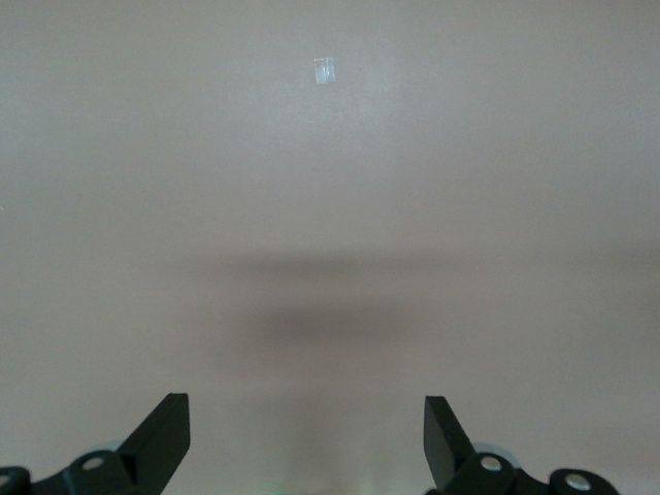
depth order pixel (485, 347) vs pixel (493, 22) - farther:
pixel (485, 347)
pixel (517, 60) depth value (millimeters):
500
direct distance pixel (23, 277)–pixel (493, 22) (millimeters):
725
